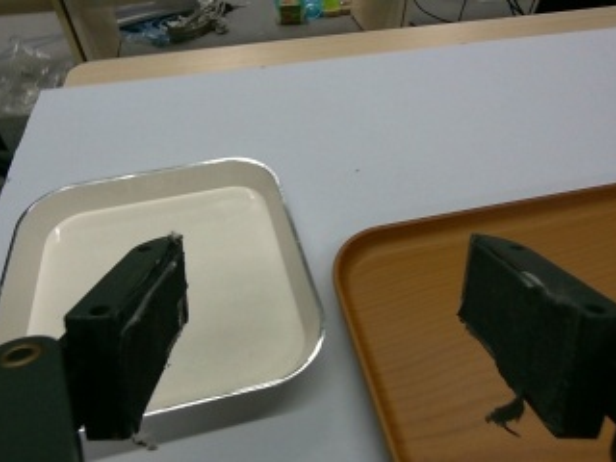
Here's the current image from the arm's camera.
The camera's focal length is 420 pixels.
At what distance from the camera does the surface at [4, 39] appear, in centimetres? I'd say 185.0 cm.
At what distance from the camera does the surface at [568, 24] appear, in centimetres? I'd say 59.4 cm.
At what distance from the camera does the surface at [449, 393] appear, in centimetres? I'd say 18.6 cm.
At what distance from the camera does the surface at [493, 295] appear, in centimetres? I'd say 9.2 cm.
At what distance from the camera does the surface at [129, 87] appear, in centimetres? I'd say 37.3 cm.
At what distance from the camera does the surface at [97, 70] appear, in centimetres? I'd say 47.9 cm.
